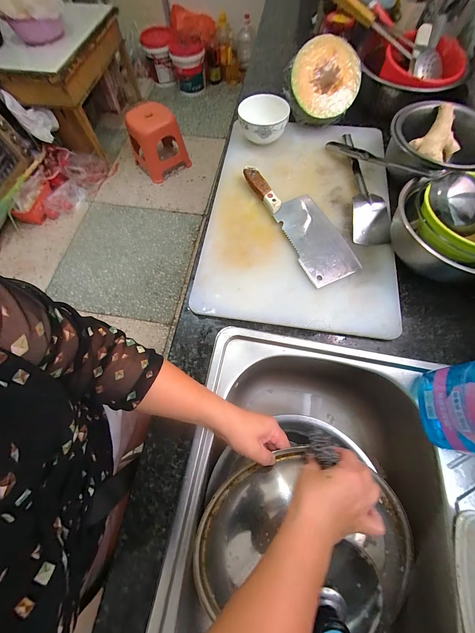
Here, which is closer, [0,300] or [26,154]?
[0,300]

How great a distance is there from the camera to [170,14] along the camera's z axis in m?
1.582

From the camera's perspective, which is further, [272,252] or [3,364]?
[272,252]

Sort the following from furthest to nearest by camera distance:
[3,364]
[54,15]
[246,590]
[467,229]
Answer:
[54,15] → [467,229] → [246,590] → [3,364]

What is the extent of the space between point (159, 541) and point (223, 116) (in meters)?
2.597

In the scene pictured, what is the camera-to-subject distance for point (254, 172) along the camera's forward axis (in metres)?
0.501

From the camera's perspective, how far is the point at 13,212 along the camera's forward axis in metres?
1.431

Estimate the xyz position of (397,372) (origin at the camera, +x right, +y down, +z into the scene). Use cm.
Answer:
(25.3, 8.9, 37.9)

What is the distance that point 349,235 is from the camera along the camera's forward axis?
46.6 cm

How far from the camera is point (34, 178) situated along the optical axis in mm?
1456

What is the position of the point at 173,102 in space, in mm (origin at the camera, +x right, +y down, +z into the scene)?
(-495, -1643, 1841)

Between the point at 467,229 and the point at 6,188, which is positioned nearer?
the point at 467,229

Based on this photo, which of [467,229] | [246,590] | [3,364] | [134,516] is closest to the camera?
[3,364]

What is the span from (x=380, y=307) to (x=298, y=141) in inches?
17.68

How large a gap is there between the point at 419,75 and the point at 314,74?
25.8 centimetres

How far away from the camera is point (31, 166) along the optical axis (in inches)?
56.94

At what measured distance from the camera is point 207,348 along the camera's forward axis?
1.317 ft

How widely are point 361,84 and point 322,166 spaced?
0.217 m

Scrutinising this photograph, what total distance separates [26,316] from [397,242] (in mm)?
554

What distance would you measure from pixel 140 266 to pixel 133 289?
0.476ft

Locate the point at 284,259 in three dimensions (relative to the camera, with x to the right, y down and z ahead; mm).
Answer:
(87, -106, 446)

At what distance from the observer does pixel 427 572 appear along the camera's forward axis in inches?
14.57

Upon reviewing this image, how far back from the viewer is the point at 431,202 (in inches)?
15.99
